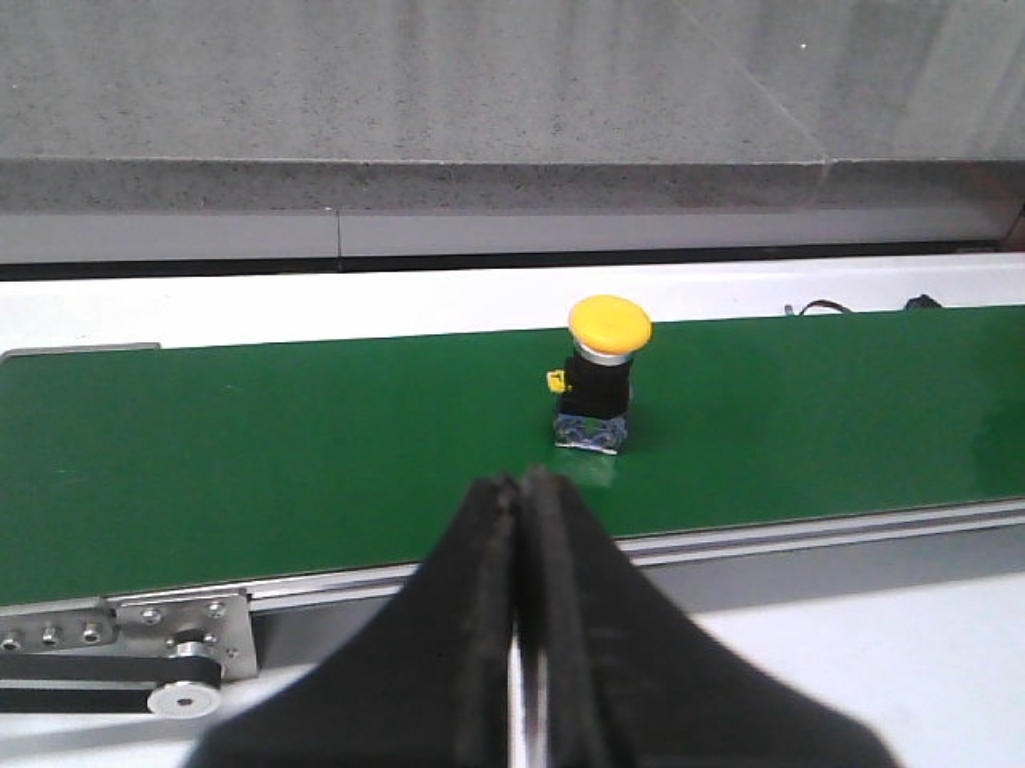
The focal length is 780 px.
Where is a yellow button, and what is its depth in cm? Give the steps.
Position in the image: (606, 324)
Edges: (569, 324), (651, 324)
Span in the image = 651 - 569 = 82 px
True span ≈ 3.7 cm
Depth = focal length * true span / span in the image = 780 * 3.7 / 82 = 35.2 cm
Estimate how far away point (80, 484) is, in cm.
34.8
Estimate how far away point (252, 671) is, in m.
0.35
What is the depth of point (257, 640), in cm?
36.3
